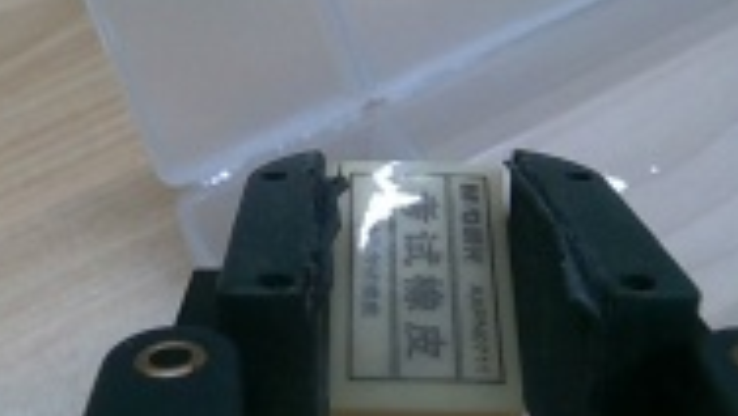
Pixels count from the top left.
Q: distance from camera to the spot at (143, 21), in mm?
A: Maybe 139 mm.
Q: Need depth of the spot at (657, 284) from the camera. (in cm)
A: Looks like 7.8 cm.
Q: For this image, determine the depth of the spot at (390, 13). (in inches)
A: The depth is 6.4 in.
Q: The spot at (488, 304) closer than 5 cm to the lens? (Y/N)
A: N.
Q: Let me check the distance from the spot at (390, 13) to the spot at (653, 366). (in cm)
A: ~10.1 cm
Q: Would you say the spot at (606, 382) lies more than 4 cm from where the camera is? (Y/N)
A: Y.
